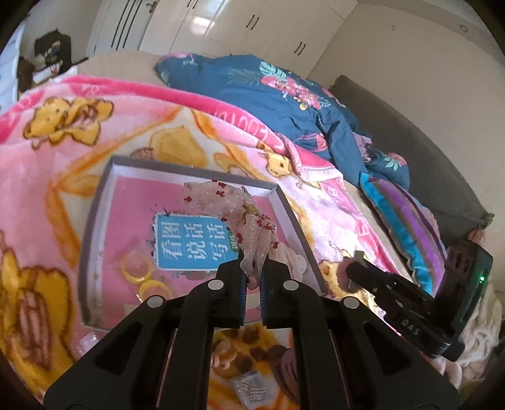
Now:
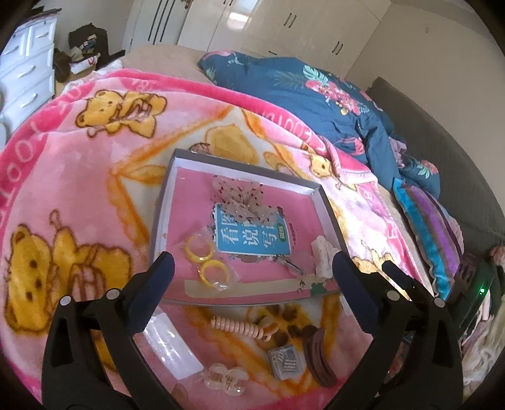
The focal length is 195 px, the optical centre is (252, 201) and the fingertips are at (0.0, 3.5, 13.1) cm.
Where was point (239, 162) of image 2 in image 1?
[185, 165]
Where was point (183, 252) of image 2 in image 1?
[119, 273]
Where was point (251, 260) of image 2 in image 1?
[198, 277]
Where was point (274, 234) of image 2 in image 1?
[225, 244]
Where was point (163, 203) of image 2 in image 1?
[96, 217]
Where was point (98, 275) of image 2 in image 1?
[40, 300]
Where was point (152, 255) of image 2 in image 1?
[85, 277]
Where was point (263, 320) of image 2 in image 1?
[219, 346]
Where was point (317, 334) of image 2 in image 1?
[286, 354]
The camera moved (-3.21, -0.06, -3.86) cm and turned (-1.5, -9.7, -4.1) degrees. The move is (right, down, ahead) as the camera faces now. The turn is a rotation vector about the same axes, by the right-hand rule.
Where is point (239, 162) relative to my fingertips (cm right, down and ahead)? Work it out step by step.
Match in image 1: (185, 165)
Lens distortion: too large to triangulate
Depth by eye ~ 33.4 cm
Right of the camera = (x - centre x) * depth / focal length = (239 - 252) * 33.4 / 195 = -2.2 cm
Down from the camera = (y - centre y) * depth / focal length = (162 - 201) * 33.4 / 195 = -6.7 cm
Offset = (right, down, depth) - fingertips = (-2.2, -6.7, 33.4) - (0.0, 3.5, 13.1) = (-2.2, -10.2, 20.3) cm
Between the fingers? no
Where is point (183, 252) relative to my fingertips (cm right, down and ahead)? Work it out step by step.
Match in image 1: (119, 273)
Lens distortion: too large to triangulate
Depth by eye ~ 23.2 cm
Right of the camera ~ -8.8 cm
Down from the camera ~ 6.6 cm
Offset = (right, down, depth) - fingertips = (-8.8, 6.6, 23.2) - (0.0, 3.5, 13.1) = (-8.8, 3.1, 10.1) cm
Between the fingers? no
